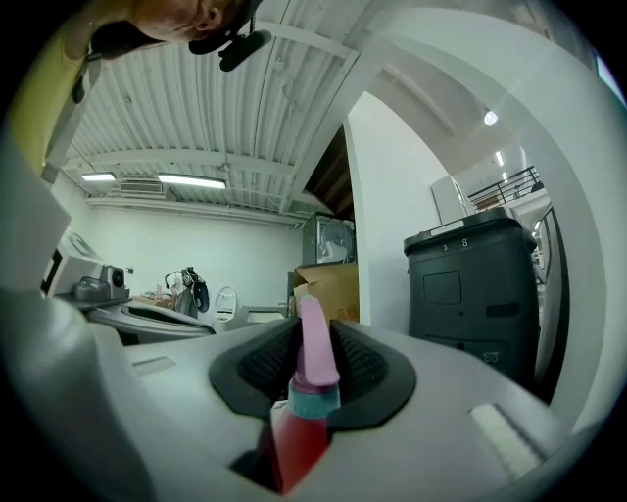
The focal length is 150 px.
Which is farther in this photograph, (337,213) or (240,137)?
(337,213)

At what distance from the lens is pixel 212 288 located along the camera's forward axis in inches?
104.29

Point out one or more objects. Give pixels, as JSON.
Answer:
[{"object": "pink spray bottle", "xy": [312, 368]}]

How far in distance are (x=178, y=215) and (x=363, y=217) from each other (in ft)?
12.839

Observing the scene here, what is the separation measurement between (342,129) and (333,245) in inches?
55.44

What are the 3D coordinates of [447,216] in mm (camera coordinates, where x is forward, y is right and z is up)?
(1211, 1354, 332)

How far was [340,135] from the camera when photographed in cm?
155.1

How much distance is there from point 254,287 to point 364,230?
2.849 meters

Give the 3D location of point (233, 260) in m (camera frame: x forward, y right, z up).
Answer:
(2.952, -1.760, -0.255)

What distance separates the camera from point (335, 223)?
1837mm

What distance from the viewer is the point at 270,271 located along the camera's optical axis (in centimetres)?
321.2

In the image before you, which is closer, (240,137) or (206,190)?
(240,137)

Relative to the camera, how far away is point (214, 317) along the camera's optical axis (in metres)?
2.306

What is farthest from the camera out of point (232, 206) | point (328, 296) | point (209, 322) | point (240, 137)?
point (232, 206)

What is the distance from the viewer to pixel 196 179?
1.755 m

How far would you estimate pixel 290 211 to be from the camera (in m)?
3.054

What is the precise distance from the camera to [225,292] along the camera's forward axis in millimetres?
2738

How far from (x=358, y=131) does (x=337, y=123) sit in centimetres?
31.6
